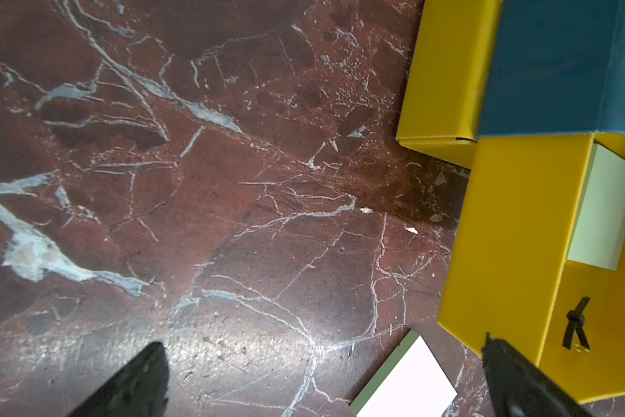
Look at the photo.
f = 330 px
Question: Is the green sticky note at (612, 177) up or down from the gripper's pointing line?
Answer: Down.

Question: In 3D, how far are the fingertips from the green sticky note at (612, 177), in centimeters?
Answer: 25.6 centimeters.

